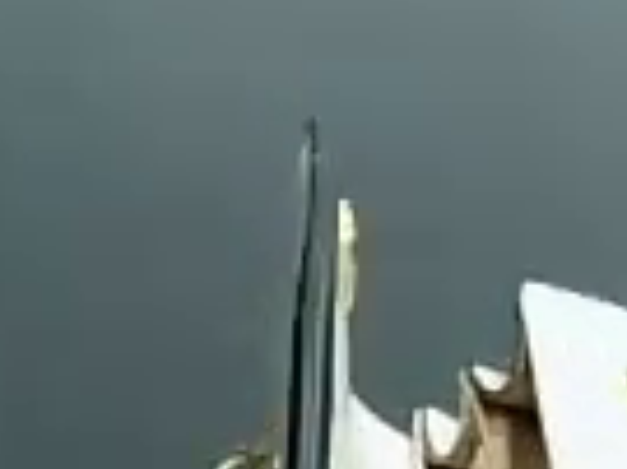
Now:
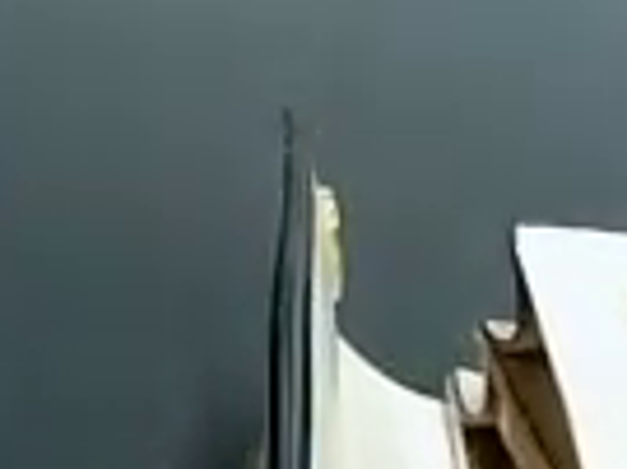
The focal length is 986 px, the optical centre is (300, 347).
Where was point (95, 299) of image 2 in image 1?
[118, 383]
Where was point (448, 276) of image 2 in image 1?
[446, 364]
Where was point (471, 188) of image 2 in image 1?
[478, 274]
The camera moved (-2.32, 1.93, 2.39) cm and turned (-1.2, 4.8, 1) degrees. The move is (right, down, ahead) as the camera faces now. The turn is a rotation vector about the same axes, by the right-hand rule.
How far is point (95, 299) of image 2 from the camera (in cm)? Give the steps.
Same point in image 1: (118, 383)
Lens distortion: small
With the camera's turn undone = (118, 383) rotated by (1.2, -4.8, -1) degrees = (32, 367)
Shift in y = 367 − 299 = 68 px
Pixels from centre = 367 − 347 = 20 px
Depth = (focal length × move down − pixels from centre × move ahead) ÷ shift = (986 × 1.93 − 20 × 2.39) ÷ 68 = (1902.98 − 47.8) ÷ 68 = 1855.18 ÷ 68 = 27.3 cm
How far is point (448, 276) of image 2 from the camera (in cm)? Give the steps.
Same point in image 1: (446, 364)
Lens distortion: small
With the camera's turn undone = (446, 364) rotated by (1.2, -4.8, -1) degrees = (363, 341)
Shift in x = 363 − 448 = -85 px
Pixels from centre = 363 − 300 = 63 px
Depth = (focal length × move right − pixels from centre × move ahead) ÷ shift = (986 × (-2.32) − 63 × 2.39) ÷ (-85) = (-2287.52 − 150.57) ÷ (-85) = -2438.09 ÷ (-85) = 28.7 cm
